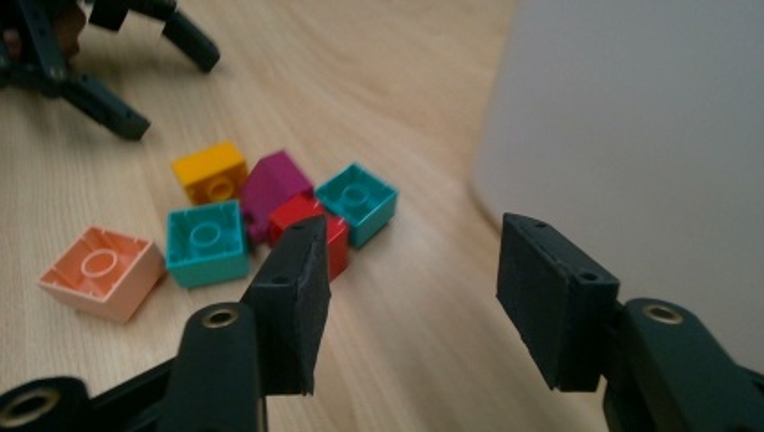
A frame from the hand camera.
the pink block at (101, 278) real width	3.7 centimeters
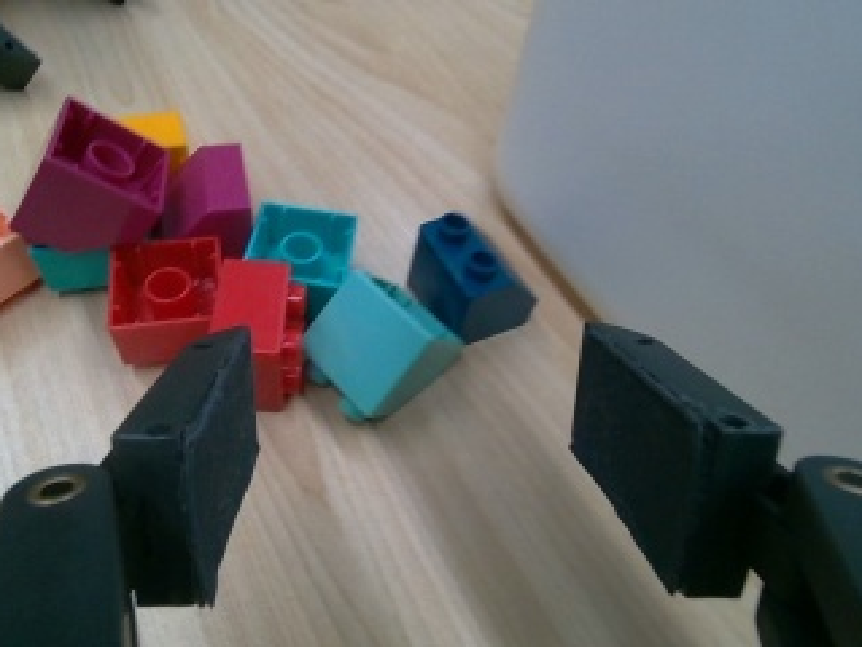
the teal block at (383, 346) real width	3.6 centimeters
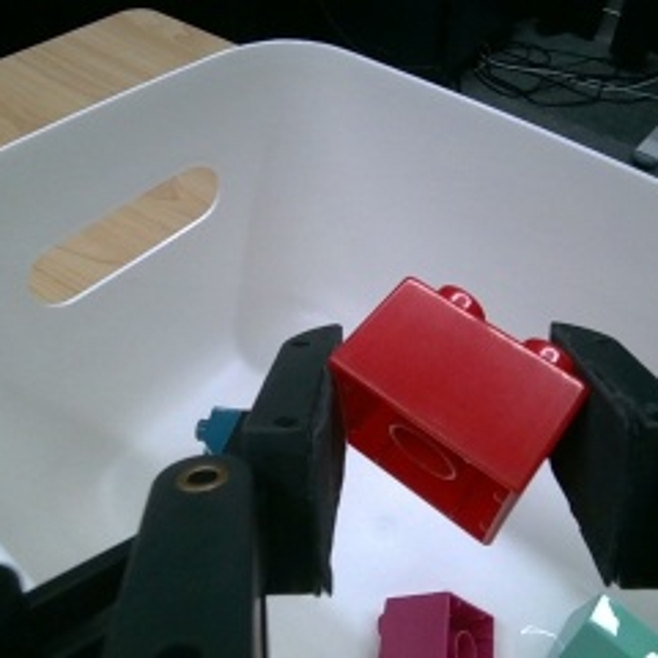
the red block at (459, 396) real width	3.3 centimeters
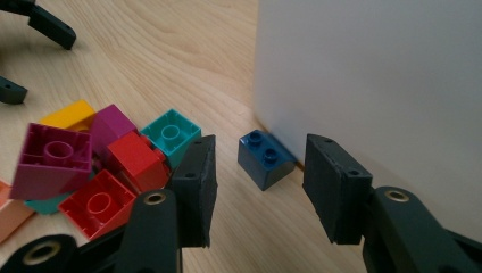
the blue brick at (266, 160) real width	4.1 centimeters
